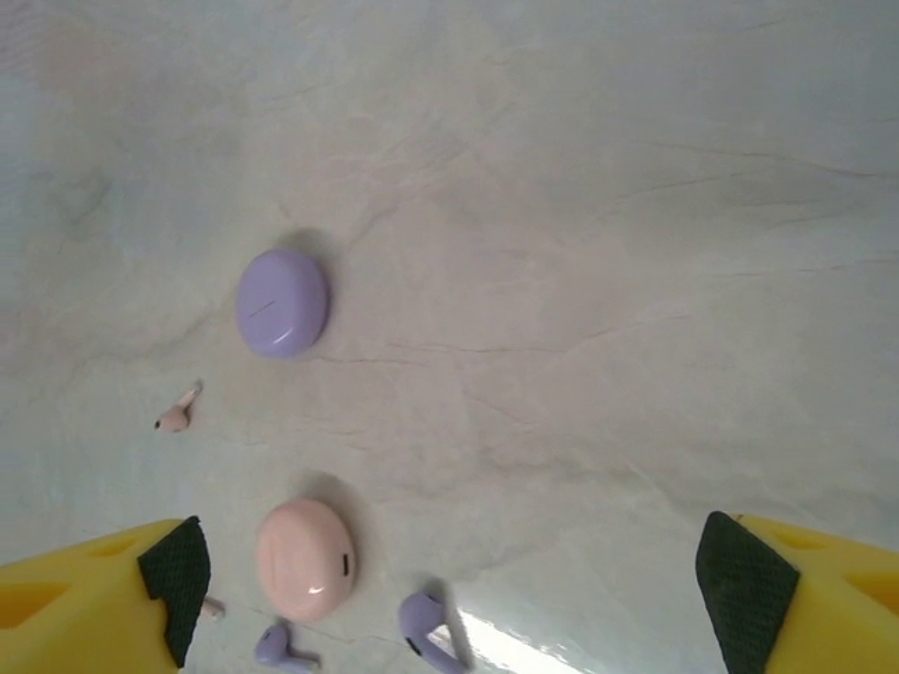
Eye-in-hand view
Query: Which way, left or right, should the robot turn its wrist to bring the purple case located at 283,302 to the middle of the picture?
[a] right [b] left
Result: [b] left
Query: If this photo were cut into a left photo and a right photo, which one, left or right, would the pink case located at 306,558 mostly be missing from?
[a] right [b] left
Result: [a] right
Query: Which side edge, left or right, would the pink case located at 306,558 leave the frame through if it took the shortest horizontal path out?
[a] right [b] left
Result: [b] left
